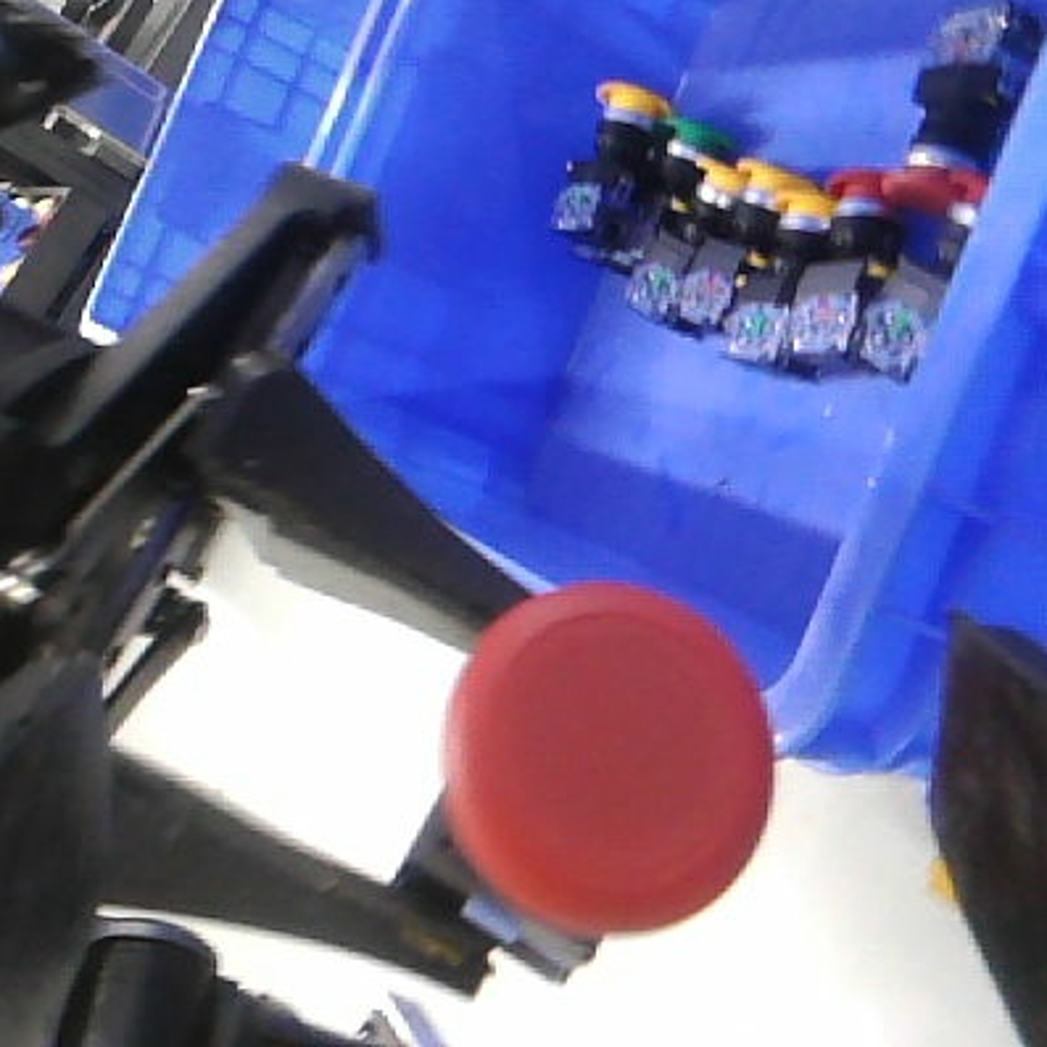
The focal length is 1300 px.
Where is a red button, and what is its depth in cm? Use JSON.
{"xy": [605, 729], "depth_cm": 14.4}
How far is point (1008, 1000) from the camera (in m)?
0.10
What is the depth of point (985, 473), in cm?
26.7
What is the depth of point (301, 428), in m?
0.20
